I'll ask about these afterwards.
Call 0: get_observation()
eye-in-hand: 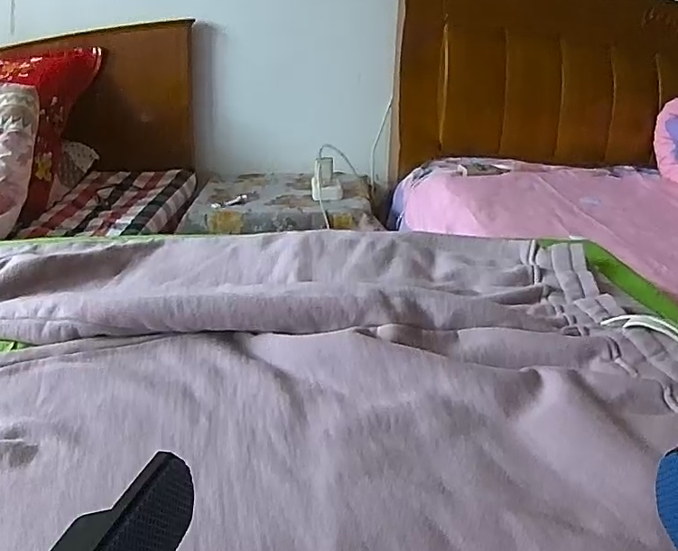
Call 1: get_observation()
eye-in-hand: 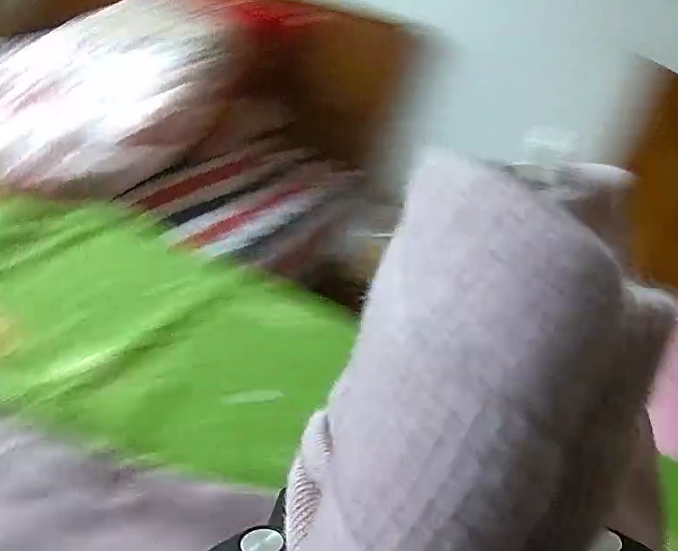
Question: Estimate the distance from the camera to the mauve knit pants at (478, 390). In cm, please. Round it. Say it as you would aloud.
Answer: Five centimetres

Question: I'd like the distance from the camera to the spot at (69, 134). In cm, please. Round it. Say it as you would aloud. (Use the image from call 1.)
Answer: One hundred centimetres

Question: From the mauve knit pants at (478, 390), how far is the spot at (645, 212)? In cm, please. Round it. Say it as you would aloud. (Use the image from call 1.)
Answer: One hundred forty-nine centimetres

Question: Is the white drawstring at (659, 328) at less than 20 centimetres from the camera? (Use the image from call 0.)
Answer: No

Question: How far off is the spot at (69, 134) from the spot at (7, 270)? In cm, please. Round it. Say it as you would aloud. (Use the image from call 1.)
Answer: Sixty-nine centimetres

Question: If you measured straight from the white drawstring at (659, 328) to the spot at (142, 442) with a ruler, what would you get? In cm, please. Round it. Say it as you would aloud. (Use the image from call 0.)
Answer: Thirty-nine centimetres

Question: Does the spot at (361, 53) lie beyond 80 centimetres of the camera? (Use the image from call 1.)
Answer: Yes

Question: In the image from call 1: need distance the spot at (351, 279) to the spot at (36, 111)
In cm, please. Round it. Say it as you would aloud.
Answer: Eighty-six centimetres

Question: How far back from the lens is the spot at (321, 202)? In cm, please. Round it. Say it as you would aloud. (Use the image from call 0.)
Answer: One hundred forty-five centimetres

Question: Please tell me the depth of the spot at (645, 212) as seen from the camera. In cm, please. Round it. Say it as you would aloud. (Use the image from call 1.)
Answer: One hundred thirty centimetres

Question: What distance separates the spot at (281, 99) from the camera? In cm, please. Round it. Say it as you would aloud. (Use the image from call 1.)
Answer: One hundred sixty-one centimetres

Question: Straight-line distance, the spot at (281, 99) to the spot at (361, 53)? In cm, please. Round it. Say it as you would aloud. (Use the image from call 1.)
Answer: Twenty-eight centimetres

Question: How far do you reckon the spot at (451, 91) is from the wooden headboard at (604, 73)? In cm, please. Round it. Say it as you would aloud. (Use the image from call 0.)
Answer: Forty-nine centimetres

